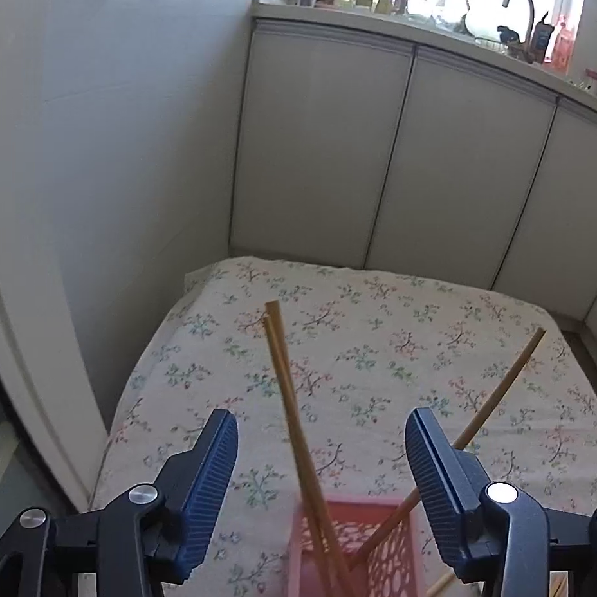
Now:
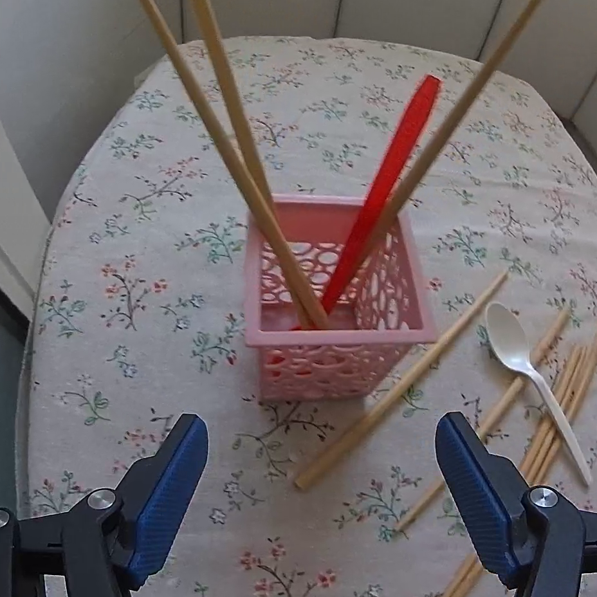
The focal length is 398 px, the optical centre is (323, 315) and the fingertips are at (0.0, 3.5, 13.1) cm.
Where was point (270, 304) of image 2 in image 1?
[300, 551]
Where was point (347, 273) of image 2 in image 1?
[366, 547]
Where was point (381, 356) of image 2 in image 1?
out of view
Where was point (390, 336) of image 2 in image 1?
out of view
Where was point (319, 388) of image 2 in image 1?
out of view
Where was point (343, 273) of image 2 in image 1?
[364, 547]
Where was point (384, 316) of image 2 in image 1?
[390, 578]
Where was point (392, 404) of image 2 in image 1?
out of view
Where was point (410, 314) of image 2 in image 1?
[409, 587]
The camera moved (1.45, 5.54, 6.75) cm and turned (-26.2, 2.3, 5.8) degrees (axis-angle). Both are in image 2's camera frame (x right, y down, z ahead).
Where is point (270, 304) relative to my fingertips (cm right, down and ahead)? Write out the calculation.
Match in image 1: (300, 551)
Lens distortion: too large to triangulate
Depth by eye ≈ 26.1 cm
Right of the camera = (x - centre x) · depth / focal length = (270 - 323) · 26.1 / 398 = -3.5 cm
Down from the camera = (y - centre y) · depth / focal length = (304 - 315) · 26.1 / 398 = -0.7 cm
From the fingertips = (right, down, depth) - fingertips = (-3.5, -0.7, 26.1) - (0.0, 3.5, 13.1) = (-3.5, -4.2, 13.0) cm
If I closed now, would that point be between the fingertips? no
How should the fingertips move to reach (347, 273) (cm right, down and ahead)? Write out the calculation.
Match in image 1: (366, 547)
Lens distortion: too large to triangulate
Depth by eye ≈ 20.1 cm
Right of the camera = (x - centre x) · depth / focal length = (347 - 323) · 20.1 / 398 = 1.2 cm
Down from the camera = (y - centre y) · depth / focal length = (273 - 315) · 20.1 / 398 = -2.1 cm
From the fingertips = (right, down, depth) - fingertips = (1.2, -2.1, 20.1) - (0.0, 3.5, 13.1) = (1.2, -5.6, 7.0) cm
If I closed now, would that point be between the fingertips? no
